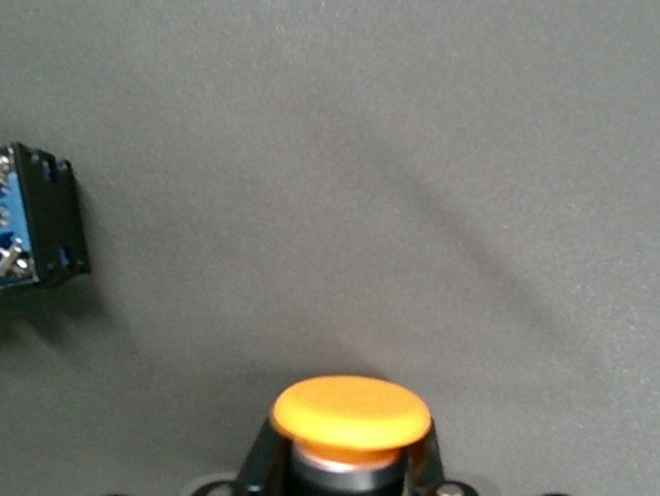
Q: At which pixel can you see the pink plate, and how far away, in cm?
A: not in the image
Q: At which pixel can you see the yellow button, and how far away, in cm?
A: (349, 415), 13.5 cm
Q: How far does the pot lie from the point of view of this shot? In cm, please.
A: not visible
